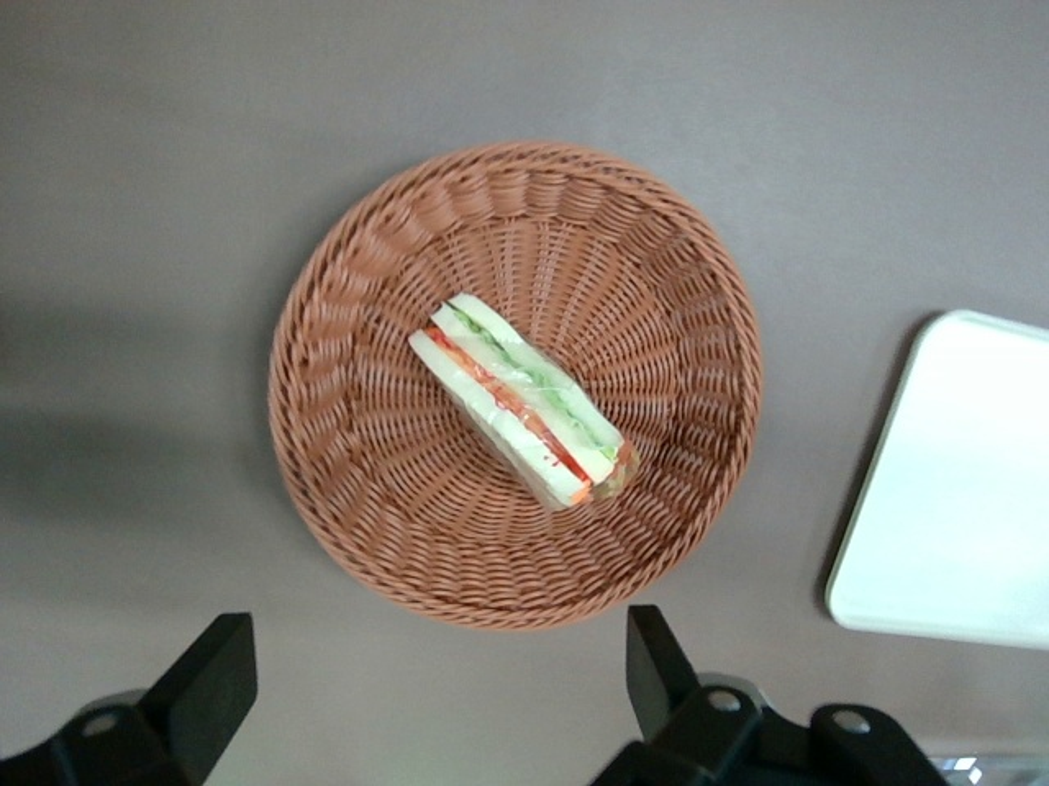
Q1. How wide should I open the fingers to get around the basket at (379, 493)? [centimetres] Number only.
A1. 29.1

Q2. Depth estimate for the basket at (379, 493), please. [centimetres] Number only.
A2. 40.9

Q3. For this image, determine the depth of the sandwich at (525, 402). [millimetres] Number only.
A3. 328

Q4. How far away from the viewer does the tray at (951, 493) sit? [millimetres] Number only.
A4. 516

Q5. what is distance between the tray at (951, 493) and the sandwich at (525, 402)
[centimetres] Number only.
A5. 40.2

